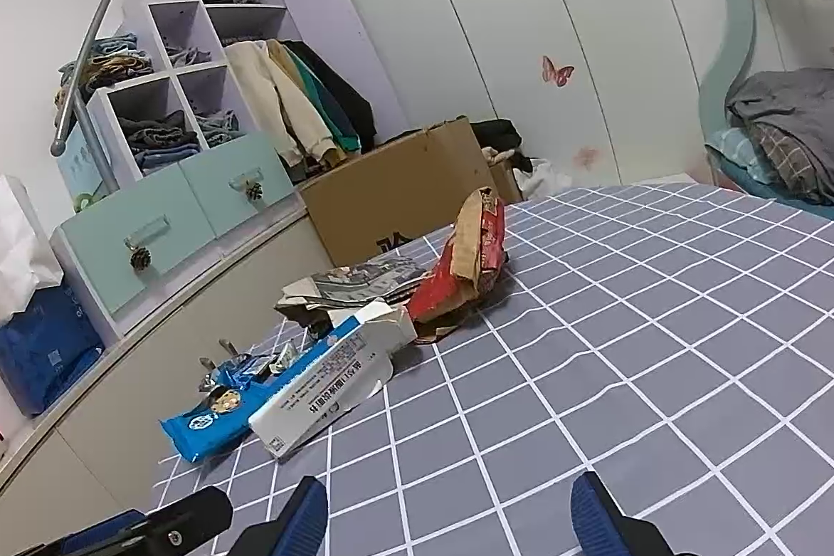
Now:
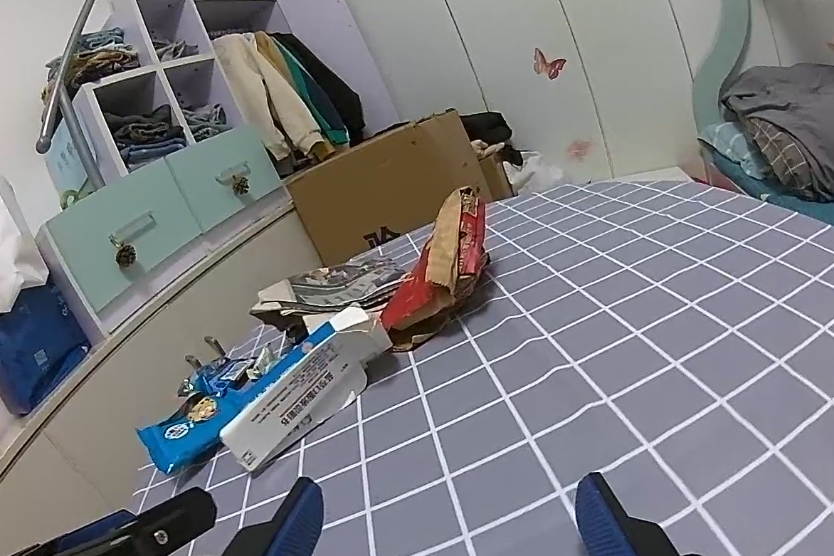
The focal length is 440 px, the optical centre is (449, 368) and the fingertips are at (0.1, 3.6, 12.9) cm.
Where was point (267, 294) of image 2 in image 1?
[292, 290]
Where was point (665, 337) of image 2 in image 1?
[679, 324]
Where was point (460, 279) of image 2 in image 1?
[483, 273]
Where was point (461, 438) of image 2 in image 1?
[487, 421]
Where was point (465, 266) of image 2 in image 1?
[487, 261]
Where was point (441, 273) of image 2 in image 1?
[465, 266]
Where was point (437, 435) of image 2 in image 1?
[465, 417]
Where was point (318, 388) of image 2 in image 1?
[346, 376]
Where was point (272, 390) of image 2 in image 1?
[300, 379]
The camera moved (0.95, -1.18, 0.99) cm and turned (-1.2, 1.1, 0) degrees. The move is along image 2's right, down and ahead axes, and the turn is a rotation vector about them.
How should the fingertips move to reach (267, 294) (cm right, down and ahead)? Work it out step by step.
In image 1: (292, 290)
Lens distortion: too large to triangulate
Estimated depth ~ 32.0 cm
Right of the camera ~ -14.2 cm
Down from the camera ~ -5.8 cm
Offset = (right, down, depth) - fingertips = (-14.2, -5.8, 32.0) - (0.1, 3.6, 12.9) = (-14.3, -9.4, 19.1) cm
Between the fingers? no
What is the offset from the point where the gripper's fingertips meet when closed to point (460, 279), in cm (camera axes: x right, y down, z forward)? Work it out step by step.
In image 1: (483, 273)
Lens distortion: small
Without the rotation = (483, 273) rotated by (1.2, -1.1, 0) degrees = (475, 263)
Disparity in y = 263 - 279 = -16 px
Pixels from centre = 263 - 368 = -105 px
Depth = (focal length * move down - pixels from centre * move ahead) / disparity = (440 * (-1.18) - (-105) * 0.99) / (-16) = (-519.2 - (-103.95)) / (-16) = -415.25 / (-16) = 26.0 cm
Right of the camera = (x - centre x) * depth / focal length = (460 - 449) * 26.0 / 440 = 0.7 cm
Down from the camera = (y - centre y) * depth / focal length = (279 - 368) * 26.0 / 440 = -5.3 cm
Offset = (right, down, depth) - fingertips = (0.7, -5.3, 26.0) - (0.1, 3.6, 12.9) = (0.6, -8.9, 13.1) cm
Between the fingers? no
